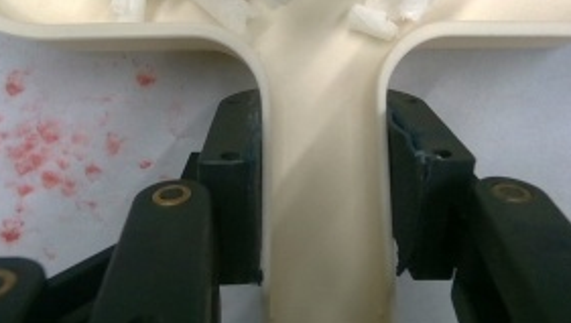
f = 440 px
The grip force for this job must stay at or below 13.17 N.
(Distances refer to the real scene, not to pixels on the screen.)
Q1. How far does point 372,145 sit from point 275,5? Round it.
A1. roughly 4 cm

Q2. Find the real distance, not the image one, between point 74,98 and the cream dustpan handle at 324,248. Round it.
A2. roughly 7 cm

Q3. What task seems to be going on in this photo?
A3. The gripper seems to be using a dustpan to gather or carry small white pieces.

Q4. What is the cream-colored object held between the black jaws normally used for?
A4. It looks like a dustpan, which is normally used to collect swept-up debris.

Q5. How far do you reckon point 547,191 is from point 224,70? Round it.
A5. roughly 9 cm

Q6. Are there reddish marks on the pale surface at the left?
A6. Yes, there are reddish marks scattered on the surface at the left.

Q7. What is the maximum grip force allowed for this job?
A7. 13.17 N

